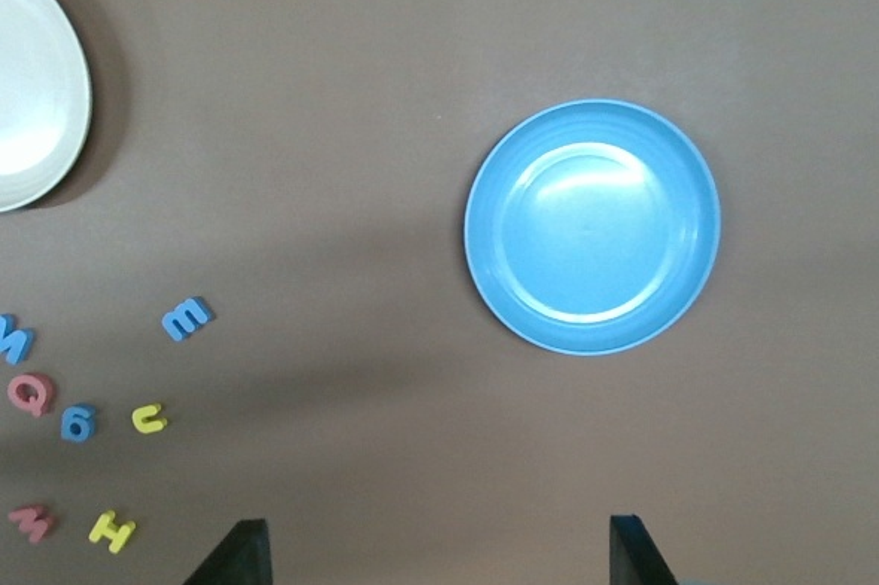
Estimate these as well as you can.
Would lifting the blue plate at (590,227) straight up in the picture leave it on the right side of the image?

yes

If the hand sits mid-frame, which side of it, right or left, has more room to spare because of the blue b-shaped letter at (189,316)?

right

